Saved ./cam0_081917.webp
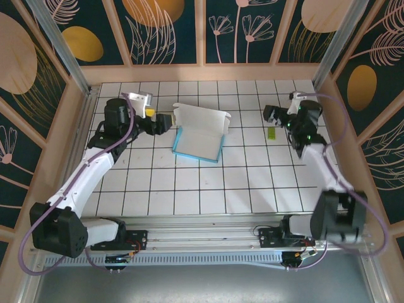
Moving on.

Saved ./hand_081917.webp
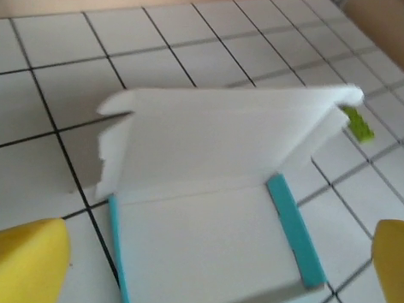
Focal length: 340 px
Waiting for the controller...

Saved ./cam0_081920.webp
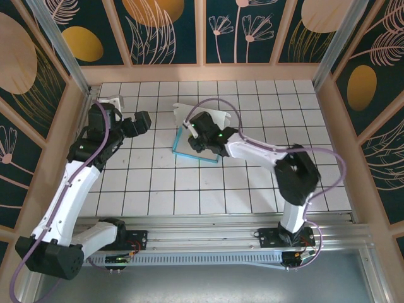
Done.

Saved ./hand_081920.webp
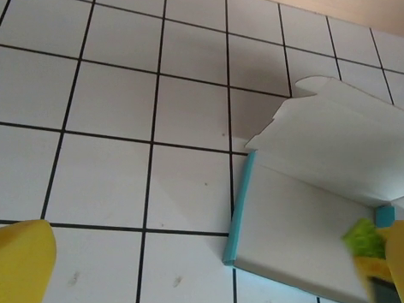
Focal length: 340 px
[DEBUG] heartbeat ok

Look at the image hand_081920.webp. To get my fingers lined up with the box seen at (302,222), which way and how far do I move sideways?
10.5 centimeters to the right
